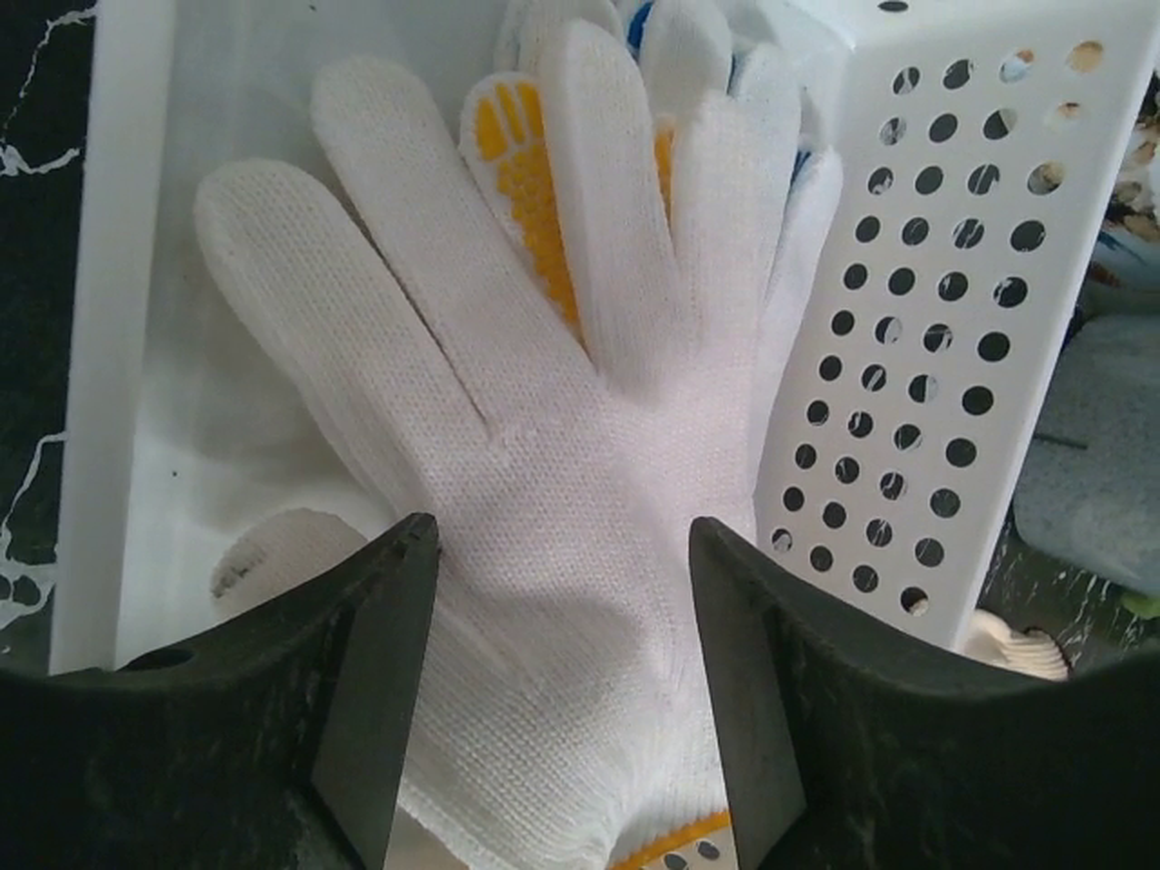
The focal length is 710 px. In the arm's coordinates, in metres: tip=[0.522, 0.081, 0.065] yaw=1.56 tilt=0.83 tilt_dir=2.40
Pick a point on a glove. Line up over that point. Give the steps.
Glove: pixel (566, 744)
Spot straight below the gripper: (538, 516)
Gap right in the image ≈ -0.001 m
Gap up in the image ≈ -0.051 m
Image right, in the arm's axes = (cos(yaw), sin(yaw)) = (cos(1.56), sin(1.56)) = (0.011, 1.000)
Image up, in the arm's axes = (-sin(yaw), cos(yaw)) = (-1.000, 0.011)
Move = gap right × image right + gap up × image up = -0.001 × (0.011, 1.000) + (-0.051) × (-1.000, 0.011) = (0.051, -0.002) m
Goal = tip + move = (0.522, 0.081) + (0.051, -0.002) = (0.573, 0.079) m
Distance to move = √(0.051² + (-0.002)²) = 0.051 m
Lined up to begin with (within 0.02 m)? 0.051 ≥ 0.02, so no
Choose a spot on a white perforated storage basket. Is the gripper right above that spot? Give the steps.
White perforated storage basket: pixel (976, 118)
Spot straight below the gripper: (538, 516)
Gap right in the image ≈ 0.148 m
Gap up in the image ≈ 0.092 m
Image right, in the arm's axes = (cos(yaw), sin(yaw)) = (cos(1.56), sin(1.56)) = (0.011, 1.000)
Image up, in the arm's axes = (-sin(yaw), cos(yaw)) = (-1.000, 0.011)
Move = gap right × image right + gap up × image up = 0.148 × (0.011, 1.000) + 0.092 × (-1.000, 0.011) = (-0.090, 0.149) m
Goal = tip + move = (0.522, 0.081) + (-0.090, 0.149) = (0.432, 0.230) m
Distance to move = √((-0.090)² + 0.149²) = 0.174 m
Lined up (within 0.02 m)? 0.174 ≥ 0.02, so no
